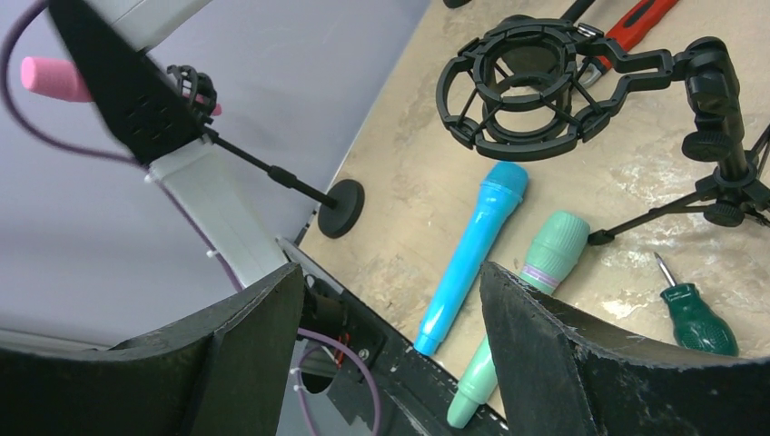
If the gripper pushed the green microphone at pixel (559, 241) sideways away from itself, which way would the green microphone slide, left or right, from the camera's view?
right
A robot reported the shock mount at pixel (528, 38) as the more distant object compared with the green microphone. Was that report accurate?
no
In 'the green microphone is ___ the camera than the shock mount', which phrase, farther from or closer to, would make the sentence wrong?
closer to
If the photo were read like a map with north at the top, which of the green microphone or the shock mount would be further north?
the shock mount
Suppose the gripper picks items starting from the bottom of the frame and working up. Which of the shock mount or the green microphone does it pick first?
the green microphone
